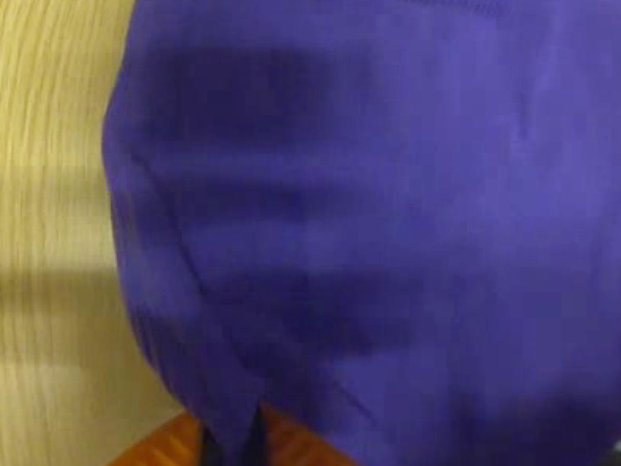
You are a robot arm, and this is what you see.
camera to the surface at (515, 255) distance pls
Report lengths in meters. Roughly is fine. The surface at (515, 255) sits about 0.20 meters away.
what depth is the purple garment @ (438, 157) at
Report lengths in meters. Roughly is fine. Its depth is about 0.19 meters.
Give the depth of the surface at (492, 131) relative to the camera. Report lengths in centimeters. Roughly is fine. That's 19 centimeters.
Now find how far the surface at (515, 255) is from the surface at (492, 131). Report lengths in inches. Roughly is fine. Somewhere around 2 inches.
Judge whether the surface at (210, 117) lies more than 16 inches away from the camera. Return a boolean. false
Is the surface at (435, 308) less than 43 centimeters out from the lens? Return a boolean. true
